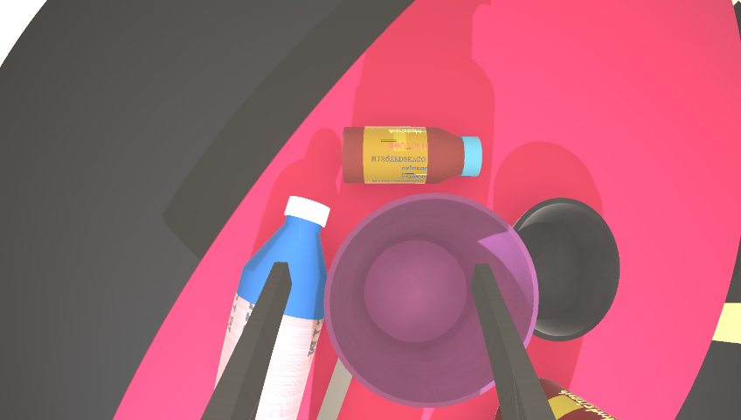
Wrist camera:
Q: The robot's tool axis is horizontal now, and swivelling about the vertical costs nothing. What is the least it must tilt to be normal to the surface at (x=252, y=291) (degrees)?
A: 71 degrees
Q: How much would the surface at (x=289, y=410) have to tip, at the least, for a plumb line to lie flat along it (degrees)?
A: 25 degrees
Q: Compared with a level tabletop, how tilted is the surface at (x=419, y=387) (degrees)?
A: 89 degrees
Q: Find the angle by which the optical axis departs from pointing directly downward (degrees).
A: 12 degrees
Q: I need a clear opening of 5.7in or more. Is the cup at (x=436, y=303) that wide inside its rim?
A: no
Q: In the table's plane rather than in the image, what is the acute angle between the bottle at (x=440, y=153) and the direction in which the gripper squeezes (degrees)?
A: 0 degrees
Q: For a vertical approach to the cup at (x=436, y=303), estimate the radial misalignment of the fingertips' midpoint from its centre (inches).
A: 1.1in
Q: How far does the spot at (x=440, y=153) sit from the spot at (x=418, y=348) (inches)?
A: 5.5in
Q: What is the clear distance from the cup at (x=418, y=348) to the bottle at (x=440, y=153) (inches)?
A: 1.3in
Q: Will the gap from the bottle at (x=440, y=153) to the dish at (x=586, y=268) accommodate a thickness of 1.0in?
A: yes
